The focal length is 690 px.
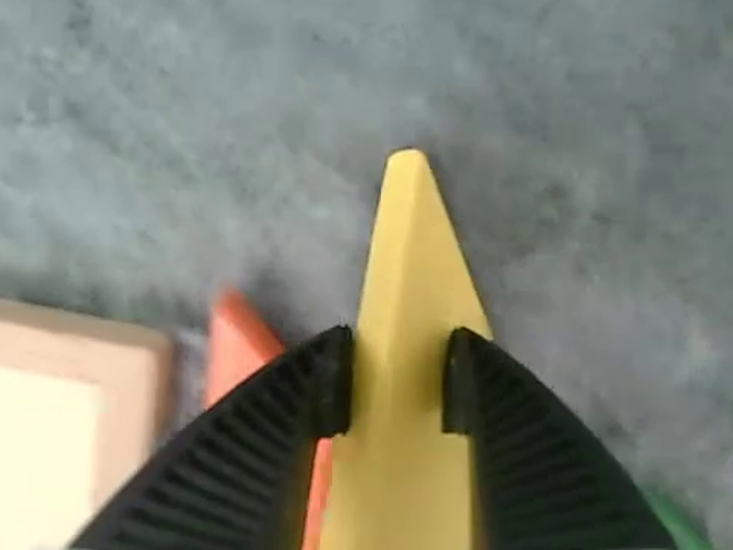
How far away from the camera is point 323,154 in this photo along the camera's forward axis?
4.86 inches

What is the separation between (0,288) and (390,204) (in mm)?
77

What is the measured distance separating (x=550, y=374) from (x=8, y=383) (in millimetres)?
106

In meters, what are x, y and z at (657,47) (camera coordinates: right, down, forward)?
(0.050, -0.039, 0.113)

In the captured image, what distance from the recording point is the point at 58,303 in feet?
0.453

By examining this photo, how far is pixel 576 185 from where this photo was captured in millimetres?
122

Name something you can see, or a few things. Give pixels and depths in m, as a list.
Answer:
- yellow triangle (406,258): 0.117 m

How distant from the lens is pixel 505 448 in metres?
0.096

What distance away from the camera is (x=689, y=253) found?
124 millimetres

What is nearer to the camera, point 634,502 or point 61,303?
point 634,502

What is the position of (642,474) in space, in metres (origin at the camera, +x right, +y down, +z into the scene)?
(0.057, 0.041, 0.141)

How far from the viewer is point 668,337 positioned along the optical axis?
0.427 feet

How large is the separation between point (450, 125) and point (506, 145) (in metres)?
0.011

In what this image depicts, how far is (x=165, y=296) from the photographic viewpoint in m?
0.135

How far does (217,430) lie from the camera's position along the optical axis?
0.100 m

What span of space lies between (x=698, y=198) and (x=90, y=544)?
10.9 centimetres

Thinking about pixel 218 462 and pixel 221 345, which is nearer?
pixel 218 462

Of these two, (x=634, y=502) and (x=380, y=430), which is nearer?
(x=634, y=502)
